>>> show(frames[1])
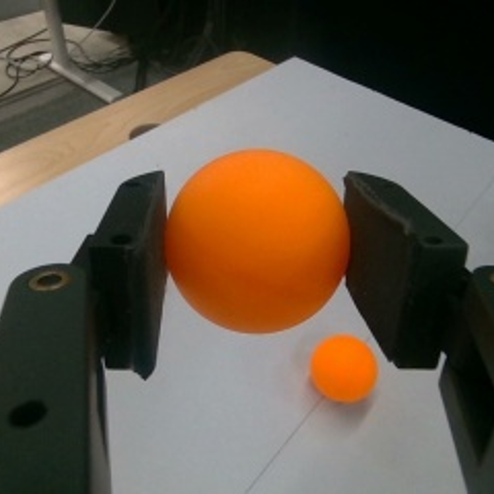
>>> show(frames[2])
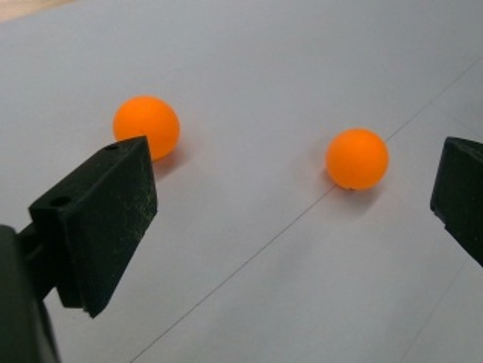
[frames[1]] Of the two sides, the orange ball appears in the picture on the right.
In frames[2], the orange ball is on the right.
